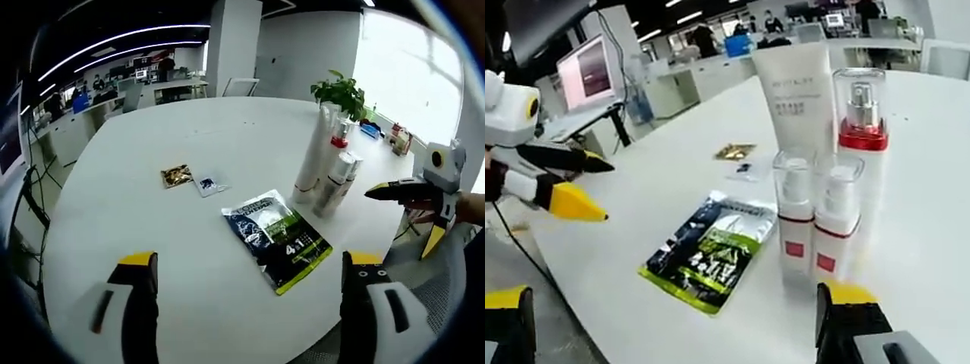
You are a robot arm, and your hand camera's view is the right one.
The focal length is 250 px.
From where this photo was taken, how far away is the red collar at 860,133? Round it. 15 cm.
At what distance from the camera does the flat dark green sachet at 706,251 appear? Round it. 27 cm.
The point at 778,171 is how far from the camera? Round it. 16 cm.
